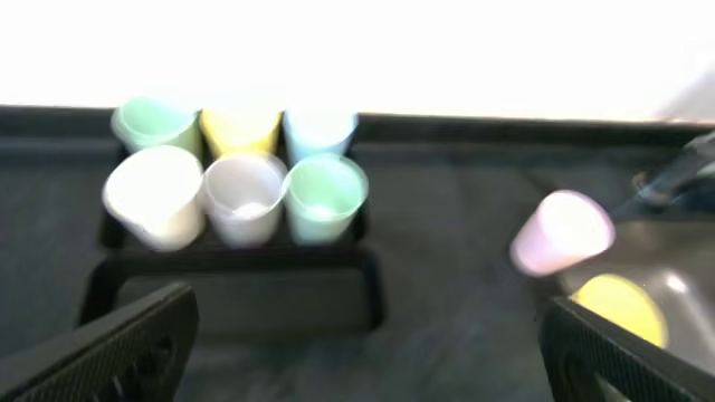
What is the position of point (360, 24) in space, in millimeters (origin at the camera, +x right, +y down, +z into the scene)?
(11, -180, 365)

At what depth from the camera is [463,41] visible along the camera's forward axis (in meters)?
0.398

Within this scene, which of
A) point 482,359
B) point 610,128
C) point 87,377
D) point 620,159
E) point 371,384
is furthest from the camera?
point 620,159

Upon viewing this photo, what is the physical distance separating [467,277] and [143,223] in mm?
347

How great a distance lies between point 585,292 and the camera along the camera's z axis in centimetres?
35.5

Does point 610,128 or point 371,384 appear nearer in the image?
point 371,384

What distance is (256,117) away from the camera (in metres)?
0.399

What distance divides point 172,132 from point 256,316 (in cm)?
21.4

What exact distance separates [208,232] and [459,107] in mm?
347

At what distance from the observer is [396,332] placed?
37.8 centimetres

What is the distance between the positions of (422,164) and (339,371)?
300 millimetres

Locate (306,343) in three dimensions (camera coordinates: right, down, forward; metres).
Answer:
(-0.042, 0.139, 0.354)

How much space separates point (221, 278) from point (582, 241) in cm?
38.2

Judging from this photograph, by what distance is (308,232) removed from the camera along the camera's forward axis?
1.178 feet

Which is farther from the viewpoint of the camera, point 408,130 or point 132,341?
point 408,130

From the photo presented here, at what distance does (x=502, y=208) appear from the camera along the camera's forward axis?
0.503 metres

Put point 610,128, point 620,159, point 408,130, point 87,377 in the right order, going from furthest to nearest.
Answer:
point 620,159
point 610,128
point 408,130
point 87,377

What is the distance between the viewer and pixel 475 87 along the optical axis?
17.83 inches

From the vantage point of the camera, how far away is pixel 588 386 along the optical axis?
0.253 ft

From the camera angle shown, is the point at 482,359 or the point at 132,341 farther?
the point at 482,359

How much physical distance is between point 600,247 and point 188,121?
0.452 m

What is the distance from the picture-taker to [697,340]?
1.442 feet

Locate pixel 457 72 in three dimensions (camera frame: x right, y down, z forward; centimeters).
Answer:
(12.8, -15.5, 42.9)
